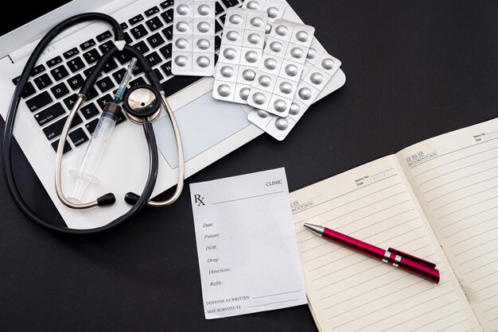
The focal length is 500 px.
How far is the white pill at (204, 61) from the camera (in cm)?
71.3
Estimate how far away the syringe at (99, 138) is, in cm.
65.2
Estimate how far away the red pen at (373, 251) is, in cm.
66.2
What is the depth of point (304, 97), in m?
0.72
